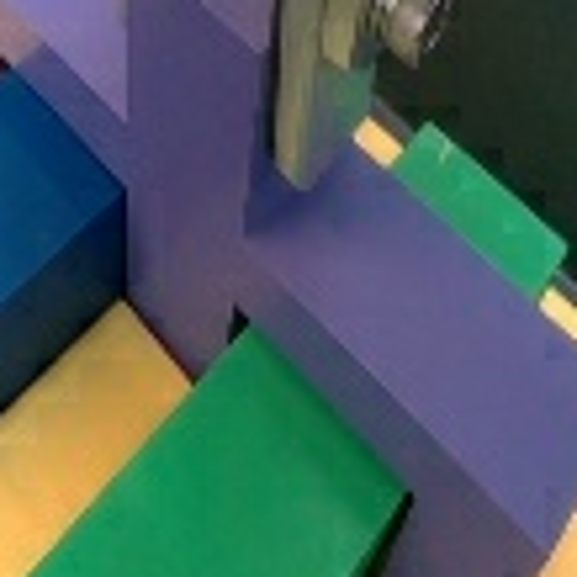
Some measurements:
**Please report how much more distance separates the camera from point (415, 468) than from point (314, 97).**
20 mm

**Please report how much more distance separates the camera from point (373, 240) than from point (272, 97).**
23 mm

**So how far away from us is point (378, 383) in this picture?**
139 mm

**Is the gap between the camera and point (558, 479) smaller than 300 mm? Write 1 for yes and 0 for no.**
1

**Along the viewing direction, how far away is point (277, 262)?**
146 mm

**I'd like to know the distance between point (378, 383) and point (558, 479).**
30 mm

